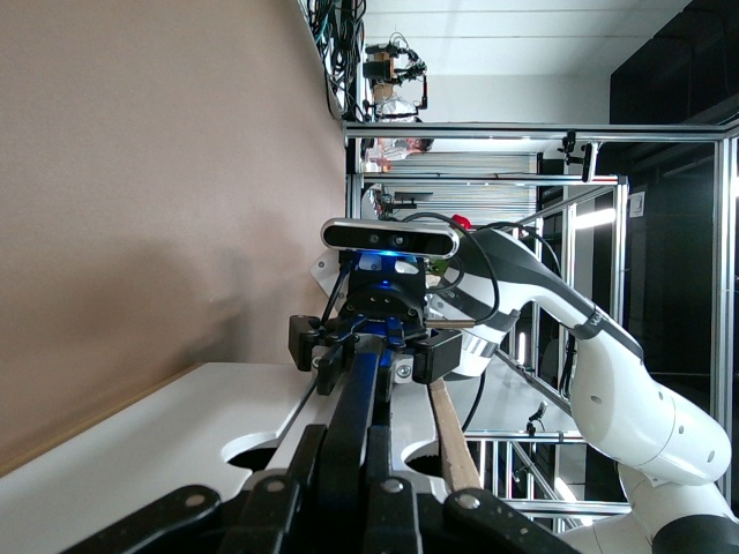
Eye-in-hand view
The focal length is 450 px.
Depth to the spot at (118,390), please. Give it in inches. ~10.9 inches
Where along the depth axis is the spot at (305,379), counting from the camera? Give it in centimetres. ~33.4 centimetres
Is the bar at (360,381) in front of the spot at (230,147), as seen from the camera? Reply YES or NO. YES
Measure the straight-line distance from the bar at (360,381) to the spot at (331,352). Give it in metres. ~0.095 metres
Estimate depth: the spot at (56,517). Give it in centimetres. ~15.7 centimetres
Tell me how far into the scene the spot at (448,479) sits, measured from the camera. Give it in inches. ~7.4 inches
